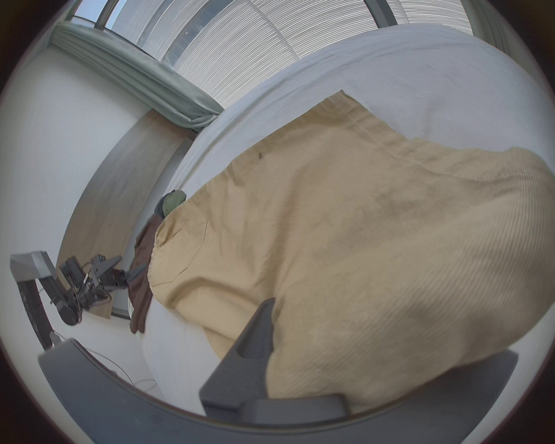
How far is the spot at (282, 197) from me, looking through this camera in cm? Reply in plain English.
About 13.7 centimeters.
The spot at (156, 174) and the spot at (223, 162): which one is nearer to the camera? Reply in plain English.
It looks like the spot at (223, 162) is nearer.
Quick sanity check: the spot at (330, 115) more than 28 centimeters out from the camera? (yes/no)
no
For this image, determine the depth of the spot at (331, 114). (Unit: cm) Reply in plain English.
Roughly 14.0 centimeters from the viewpoint.
